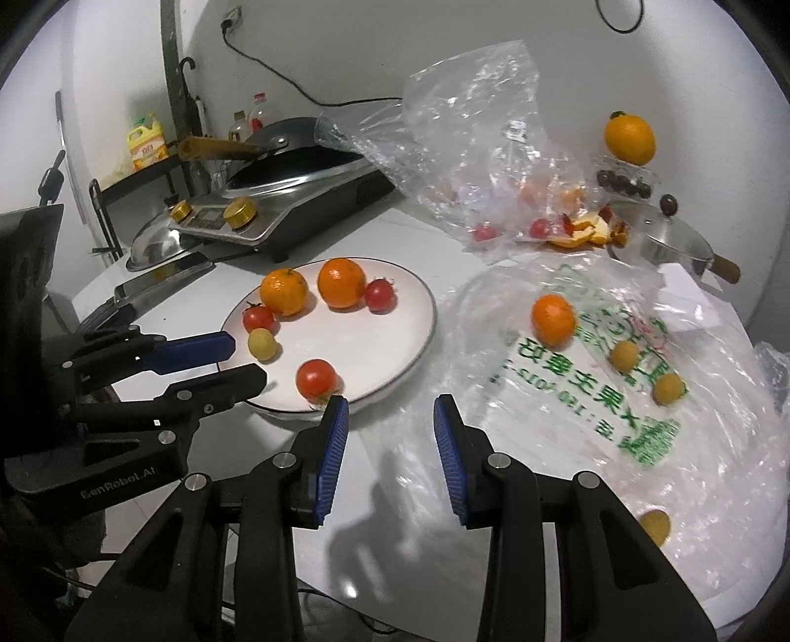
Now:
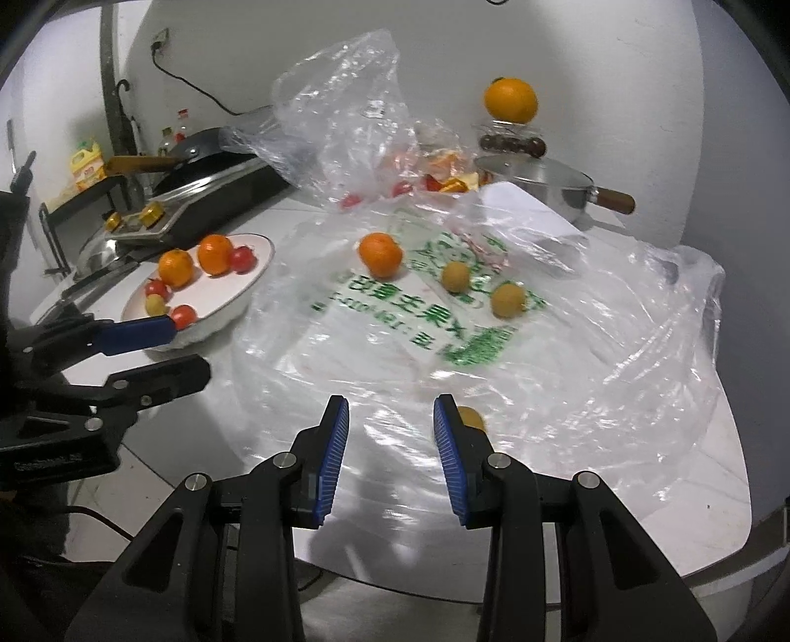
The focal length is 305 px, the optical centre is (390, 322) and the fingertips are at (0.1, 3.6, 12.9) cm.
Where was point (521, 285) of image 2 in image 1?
[678, 374]
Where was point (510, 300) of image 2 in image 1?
[672, 390]
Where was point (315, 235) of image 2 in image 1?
[481, 286]
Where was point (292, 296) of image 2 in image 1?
[464, 360]
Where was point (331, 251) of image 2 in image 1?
[497, 306]
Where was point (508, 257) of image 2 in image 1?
[667, 340]
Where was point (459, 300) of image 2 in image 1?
[625, 382]
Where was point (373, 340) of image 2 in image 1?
[562, 427]
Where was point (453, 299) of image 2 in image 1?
[620, 380]
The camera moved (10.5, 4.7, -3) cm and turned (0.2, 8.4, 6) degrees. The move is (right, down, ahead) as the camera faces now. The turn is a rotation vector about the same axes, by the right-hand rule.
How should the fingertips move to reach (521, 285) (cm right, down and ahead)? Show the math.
Same point in image 1: (678, 374)
Lens distortion: too large to triangulate
Depth ~ 22.8 cm
Right of the camera ~ 10.6 cm
Down from the camera ~ -3.0 cm
From the fingertips = (right, down, depth) - fingertips = (10.6, -3.0, 22.8) - (0.1, 3.6, 12.9) = (10.5, -6.6, 9.9) cm
Is that point where the fingertips would close? no
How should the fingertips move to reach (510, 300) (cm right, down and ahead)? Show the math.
Same point in image 1: (672, 390)
Lens distortion: too large to triangulate
Depth ~ 20.8 cm
Right of the camera ~ 8.7 cm
Down from the camera ~ -1.6 cm
From the fingertips = (right, down, depth) - fingertips = (8.7, -1.6, 20.8) - (0.1, 3.6, 12.9) = (8.6, -5.2, 7.9) cm
Is that point where the fingertips would close? no
